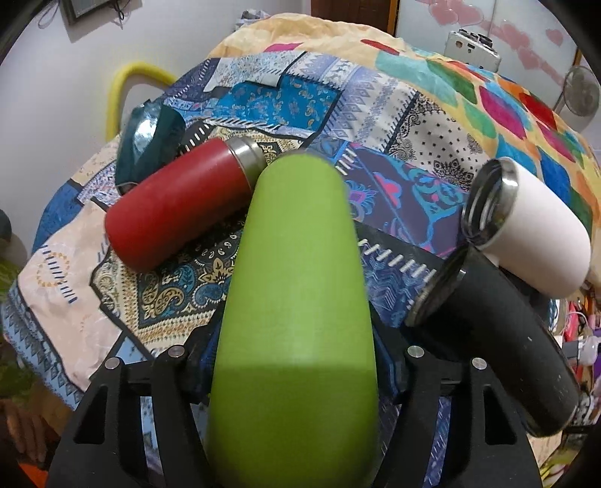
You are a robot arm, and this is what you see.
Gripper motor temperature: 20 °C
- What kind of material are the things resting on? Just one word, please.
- Cloth
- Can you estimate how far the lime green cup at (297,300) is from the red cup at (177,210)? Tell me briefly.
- Roughly 4.1 inches.
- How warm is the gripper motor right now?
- The gripper motor is at 20 °C.
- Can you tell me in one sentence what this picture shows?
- A gripper's view of several cup-like containers, in green, red, white, black and dark teal, lying on a patterned patchwork cloth.
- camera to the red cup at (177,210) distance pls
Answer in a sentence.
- It's roughly 5.3 inches from the lens.
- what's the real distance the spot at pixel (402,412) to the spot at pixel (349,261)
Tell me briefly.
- approx 2.5 inches
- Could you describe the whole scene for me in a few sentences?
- A lime green container lies in the middle, between the black fingers of a gripper, with a red one and a dark teal object to its left and a white one and a black one to its right. They rest on a blue patchwork-patterned cloth, with a brightly coloured spotted fabric behind it. A pale wall, a curved yellow object and some pink hearts can be seen in the background.
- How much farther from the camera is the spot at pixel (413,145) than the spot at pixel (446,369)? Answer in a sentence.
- That's about 10.8 inches.
